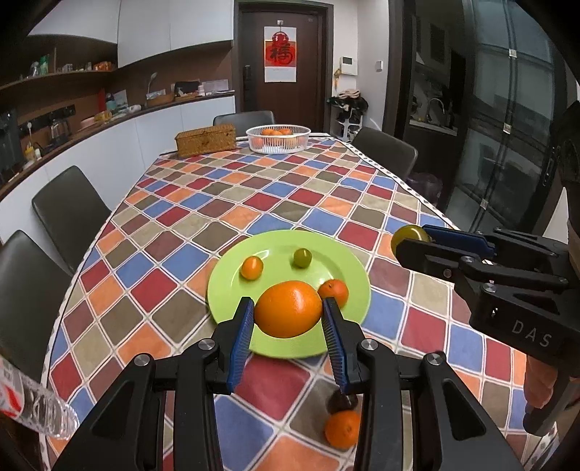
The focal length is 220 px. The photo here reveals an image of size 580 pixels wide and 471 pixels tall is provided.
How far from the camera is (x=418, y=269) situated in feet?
0.38

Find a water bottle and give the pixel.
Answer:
(33, 409)

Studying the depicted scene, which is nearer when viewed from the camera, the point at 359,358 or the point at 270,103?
the point at 359,358

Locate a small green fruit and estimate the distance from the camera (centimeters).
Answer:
(302, 257), 32.3 centimeters

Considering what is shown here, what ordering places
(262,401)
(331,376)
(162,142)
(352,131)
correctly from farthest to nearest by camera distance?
(352,131) → (162,142) → (331,376) → (262,401)

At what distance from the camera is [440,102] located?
1900mm

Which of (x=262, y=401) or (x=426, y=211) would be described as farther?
(x=426, y=211)

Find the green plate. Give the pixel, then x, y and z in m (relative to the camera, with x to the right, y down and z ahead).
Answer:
[341,254], at (0.082, 0.012, 0.336)

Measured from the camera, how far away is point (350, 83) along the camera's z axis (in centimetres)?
179.5

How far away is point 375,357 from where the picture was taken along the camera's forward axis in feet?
0.23

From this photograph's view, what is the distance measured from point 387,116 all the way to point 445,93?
1.51m

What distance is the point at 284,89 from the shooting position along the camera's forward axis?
190.8cm

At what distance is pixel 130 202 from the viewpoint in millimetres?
529

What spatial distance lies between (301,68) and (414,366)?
255.7cm

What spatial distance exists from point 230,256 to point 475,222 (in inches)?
58.30

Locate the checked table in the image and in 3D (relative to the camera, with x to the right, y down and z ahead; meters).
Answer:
(254, 203), at (-0.075, -0.096, 0.489)

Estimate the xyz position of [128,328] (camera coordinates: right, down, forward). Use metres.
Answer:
(-0.225, 0.116, 0.242)

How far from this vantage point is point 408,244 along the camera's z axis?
117 mm

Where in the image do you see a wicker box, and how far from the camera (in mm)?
(206, 140), 786 mm

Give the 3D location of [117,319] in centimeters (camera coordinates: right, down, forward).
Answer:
(-25.4, 11.0, 25.0)

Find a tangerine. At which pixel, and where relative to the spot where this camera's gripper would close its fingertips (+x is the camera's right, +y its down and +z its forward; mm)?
(335, 290), offset (58, 18, 130)

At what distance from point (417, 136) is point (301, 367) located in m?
2.29

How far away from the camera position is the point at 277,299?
0.11m
